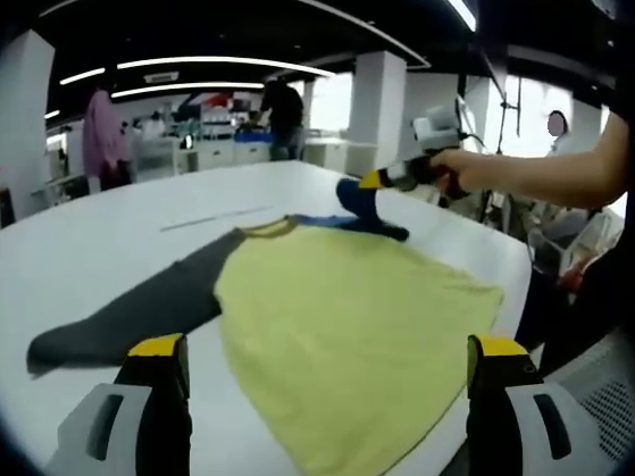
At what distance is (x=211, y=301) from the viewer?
0.891 feet

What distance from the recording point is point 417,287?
0.322 meters

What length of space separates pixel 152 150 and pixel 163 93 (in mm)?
4358

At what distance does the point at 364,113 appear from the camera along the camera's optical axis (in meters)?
4.081

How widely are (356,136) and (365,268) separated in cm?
455.8

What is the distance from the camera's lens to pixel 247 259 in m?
0.359

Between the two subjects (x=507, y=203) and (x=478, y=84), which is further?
(x=478, y=84)

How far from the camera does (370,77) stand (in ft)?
12.179

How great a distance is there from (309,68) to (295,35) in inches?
56.49

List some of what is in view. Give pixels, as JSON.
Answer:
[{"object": "wide white counter", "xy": [78, 238]}, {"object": "grey sleeve", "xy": [123, 310]}]

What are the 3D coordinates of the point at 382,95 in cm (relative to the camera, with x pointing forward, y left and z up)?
(367.9, -114.2, 255.7)

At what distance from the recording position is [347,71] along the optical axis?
14.906 ft

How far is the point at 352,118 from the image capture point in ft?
14.143

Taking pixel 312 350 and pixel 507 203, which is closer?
pixel 312 350

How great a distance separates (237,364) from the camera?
0.198 m

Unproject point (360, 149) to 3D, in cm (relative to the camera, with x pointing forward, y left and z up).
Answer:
(396.2, -74.5, 154.8)

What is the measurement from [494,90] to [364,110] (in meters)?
2.669

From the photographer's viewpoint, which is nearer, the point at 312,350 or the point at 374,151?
the point at 312,350
